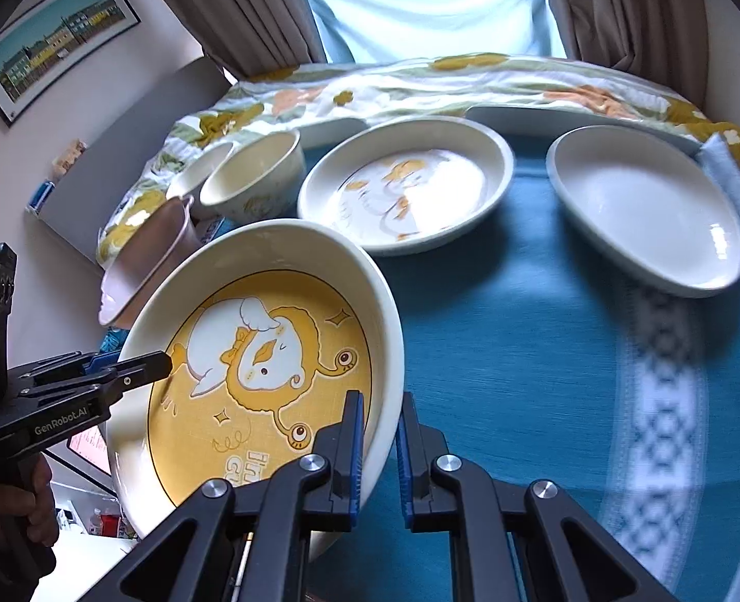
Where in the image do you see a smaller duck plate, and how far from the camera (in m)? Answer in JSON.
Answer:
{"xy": [405, 187], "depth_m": 0.256}

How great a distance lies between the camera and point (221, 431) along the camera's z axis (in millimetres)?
152

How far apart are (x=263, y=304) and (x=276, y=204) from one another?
0.409 feet

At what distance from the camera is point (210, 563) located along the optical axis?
43 millimetres

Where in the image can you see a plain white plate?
(647, 201)

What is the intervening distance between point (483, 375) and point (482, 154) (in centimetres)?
18.3

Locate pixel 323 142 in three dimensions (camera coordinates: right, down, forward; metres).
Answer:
(-0.054, -0.187, 0.335)

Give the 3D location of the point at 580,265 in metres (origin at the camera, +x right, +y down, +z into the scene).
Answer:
(0.137, -0.026, 0.172)

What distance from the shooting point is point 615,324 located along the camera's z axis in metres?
0.146

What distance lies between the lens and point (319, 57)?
44.30 inches

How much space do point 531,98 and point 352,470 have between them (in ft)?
2.739

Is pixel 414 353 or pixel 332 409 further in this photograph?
pixel 414 353

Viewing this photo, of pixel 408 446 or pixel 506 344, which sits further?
pixel 506 344

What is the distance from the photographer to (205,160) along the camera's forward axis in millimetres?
369

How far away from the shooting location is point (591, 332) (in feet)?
0.491

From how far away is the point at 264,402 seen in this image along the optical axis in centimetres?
15.5

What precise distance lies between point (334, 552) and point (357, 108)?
3.097 feet

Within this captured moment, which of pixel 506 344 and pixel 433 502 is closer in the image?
pixel 433 502

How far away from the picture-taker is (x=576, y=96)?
529 millimetres
